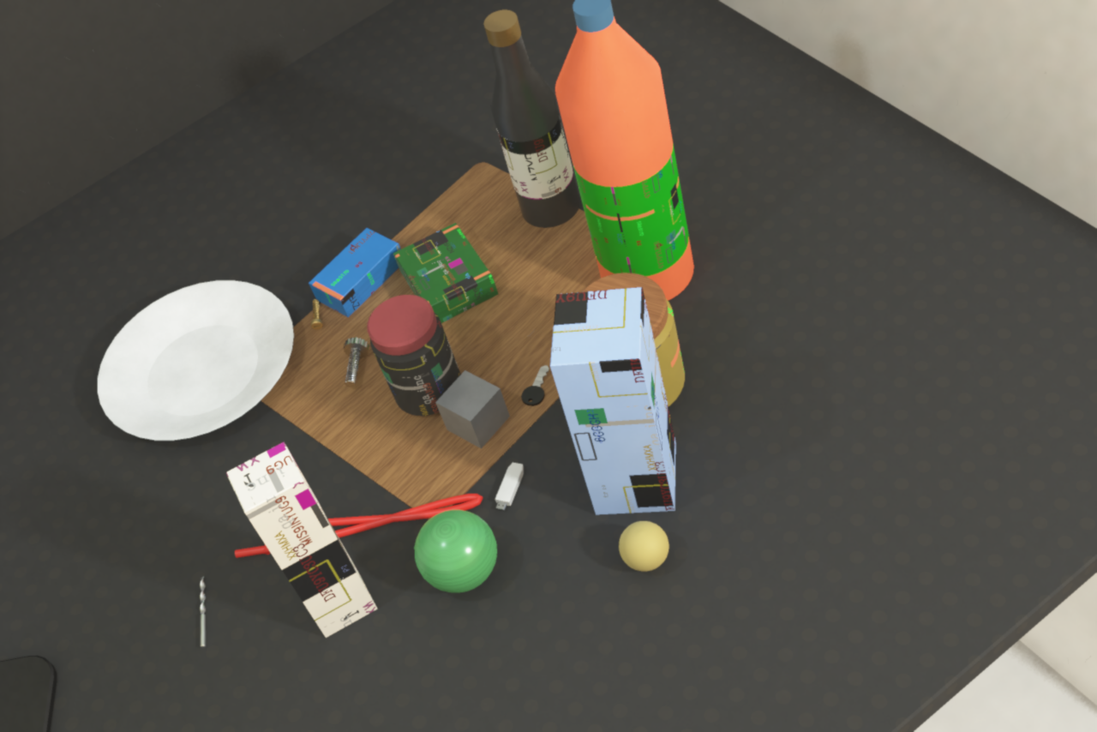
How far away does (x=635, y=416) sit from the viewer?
42.81 inches

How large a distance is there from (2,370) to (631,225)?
0.663 meters

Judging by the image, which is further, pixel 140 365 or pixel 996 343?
pixel 140 365

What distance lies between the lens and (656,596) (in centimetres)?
114.0

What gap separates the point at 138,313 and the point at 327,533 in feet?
1.470

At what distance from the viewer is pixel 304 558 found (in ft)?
3.596

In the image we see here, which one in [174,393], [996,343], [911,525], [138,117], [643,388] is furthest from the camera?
[138,117]

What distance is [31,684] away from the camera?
1.190 metres

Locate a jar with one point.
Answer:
(412, 352)

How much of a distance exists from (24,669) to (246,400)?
303 mm

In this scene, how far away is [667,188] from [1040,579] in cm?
44.1

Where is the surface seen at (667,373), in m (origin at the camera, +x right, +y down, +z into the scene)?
(0.101, 0.006, 1.219)

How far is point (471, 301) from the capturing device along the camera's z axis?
4.480 ft

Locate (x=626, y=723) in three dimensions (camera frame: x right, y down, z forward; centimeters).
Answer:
(5.8, 26.8, 107.7)

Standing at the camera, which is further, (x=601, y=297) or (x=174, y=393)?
(x=174, y=393)

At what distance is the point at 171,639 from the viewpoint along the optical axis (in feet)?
3.947

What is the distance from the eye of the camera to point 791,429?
1215 mm

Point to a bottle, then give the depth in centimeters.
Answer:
(530, 129), 132.2 centimeters

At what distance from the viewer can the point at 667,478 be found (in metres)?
1.150
